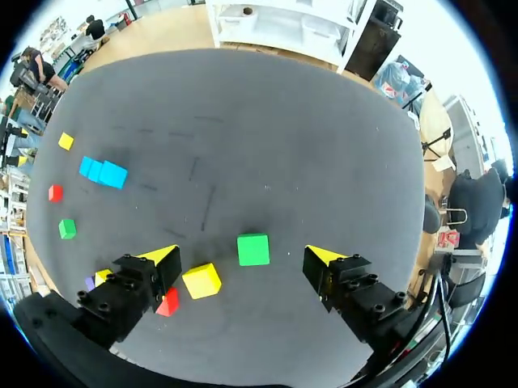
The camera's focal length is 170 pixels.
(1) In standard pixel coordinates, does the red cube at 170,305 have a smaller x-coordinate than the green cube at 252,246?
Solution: yes
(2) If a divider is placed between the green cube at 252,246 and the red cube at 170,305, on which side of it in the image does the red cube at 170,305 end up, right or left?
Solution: left
